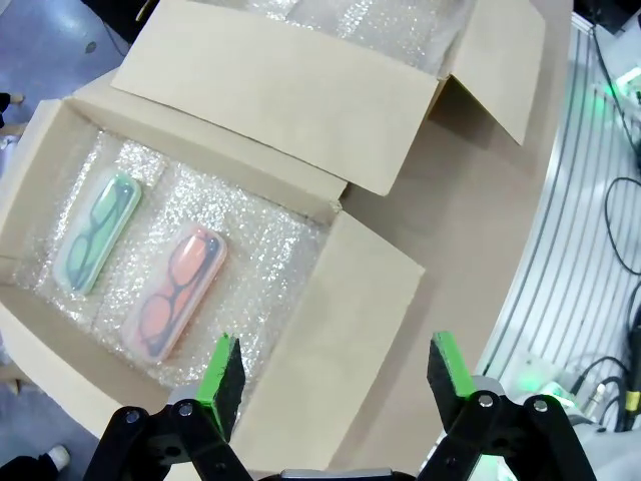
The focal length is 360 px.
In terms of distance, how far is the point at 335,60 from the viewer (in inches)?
13.01

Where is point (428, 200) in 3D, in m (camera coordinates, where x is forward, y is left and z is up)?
(0.405, -0.124, 0.052)

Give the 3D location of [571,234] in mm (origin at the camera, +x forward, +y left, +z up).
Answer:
(539, -447, 20)

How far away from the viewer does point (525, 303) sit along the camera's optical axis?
1.702ft

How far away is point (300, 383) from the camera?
0.279 meters

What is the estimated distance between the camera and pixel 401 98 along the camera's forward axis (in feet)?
1.042

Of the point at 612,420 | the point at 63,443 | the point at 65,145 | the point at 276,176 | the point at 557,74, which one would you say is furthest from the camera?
the point at 63,443

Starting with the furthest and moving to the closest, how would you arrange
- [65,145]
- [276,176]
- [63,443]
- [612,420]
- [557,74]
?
[63,443] > [612,420] > [557,74] > [65,145] > [276,176]

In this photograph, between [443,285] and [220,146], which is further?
[443,285]

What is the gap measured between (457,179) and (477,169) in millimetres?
32

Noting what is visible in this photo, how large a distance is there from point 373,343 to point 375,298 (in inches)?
1.48

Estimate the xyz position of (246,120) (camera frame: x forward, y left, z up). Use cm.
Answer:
(32.9, 7.0, 12.0)

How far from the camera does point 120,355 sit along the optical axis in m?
0.386

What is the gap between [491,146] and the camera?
1.354 ft

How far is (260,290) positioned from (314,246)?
0.077 m

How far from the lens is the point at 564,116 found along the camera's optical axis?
571 mm

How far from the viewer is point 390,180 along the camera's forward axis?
0.320 metres

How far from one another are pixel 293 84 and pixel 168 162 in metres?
0.192

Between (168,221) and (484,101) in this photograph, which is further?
(168,221)

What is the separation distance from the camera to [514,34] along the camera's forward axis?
1.104ft

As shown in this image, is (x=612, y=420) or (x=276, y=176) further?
(x=612, y=420)

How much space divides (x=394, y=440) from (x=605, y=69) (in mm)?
883

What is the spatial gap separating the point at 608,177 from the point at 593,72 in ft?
0.862
